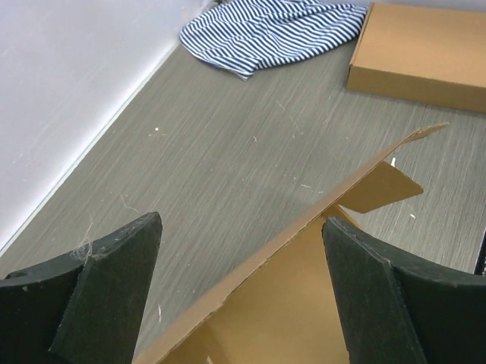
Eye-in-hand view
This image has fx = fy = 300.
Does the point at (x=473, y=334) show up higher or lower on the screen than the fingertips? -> lower
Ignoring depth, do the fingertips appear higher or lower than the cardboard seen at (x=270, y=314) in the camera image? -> higher
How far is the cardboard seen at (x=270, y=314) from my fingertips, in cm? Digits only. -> 33.3
